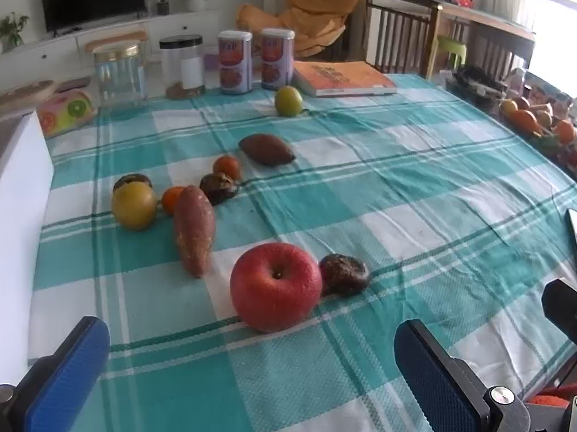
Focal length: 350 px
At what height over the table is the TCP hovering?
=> 5.0 in.
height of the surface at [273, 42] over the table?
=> 4.0 in.
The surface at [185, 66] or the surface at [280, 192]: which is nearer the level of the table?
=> The surface at [280, 192].
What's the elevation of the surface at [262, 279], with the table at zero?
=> 2.0 in.
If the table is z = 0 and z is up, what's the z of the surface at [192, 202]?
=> 1.5 in.
